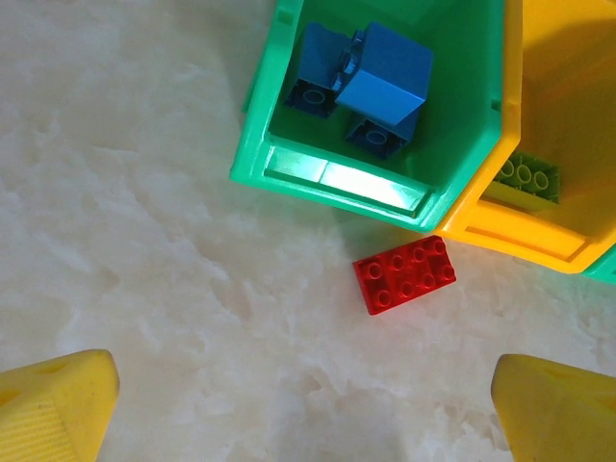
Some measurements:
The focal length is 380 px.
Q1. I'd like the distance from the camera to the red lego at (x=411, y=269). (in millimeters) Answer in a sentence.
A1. From the viewpoint of this photo, the red lego at (x=411, y=269) is 225 millimeters away.

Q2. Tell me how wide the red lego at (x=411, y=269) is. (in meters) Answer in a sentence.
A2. The true width of the red lego at (x=411, y=269) is 0.03 meters.

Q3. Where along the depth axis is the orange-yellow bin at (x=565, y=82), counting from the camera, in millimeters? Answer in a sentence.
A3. From the lens, the orange-yellow bin at (x=565, y=82) is about 291 millimeters away.

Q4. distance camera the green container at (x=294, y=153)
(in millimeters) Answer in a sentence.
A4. The z-distance from the camera to the green container at (x=294, y=153) is 185 millimeters.

